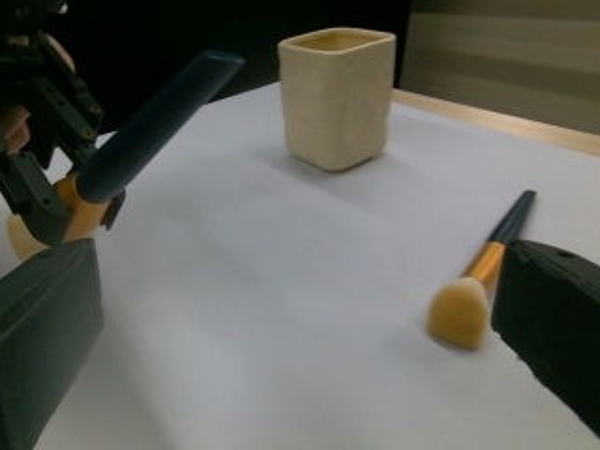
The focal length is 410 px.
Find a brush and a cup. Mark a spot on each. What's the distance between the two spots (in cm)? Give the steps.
Brush: at (458, 319), depth ≈ 20.6 cm
Cup: at (336, 60), depth ≈ 31.5 cm
Gap across the image ≈ 18.0 cm
Depth gap = 31.5 - 20.6 = 10.9 cm
Straight-line distance = sqrt(gap across the image^2 + depth gap^2) = sqrt(18.0^2 + 10.9^2) = 21.0 cm
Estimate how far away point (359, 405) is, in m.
0.190
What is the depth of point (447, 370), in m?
0.200
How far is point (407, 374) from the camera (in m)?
0.201
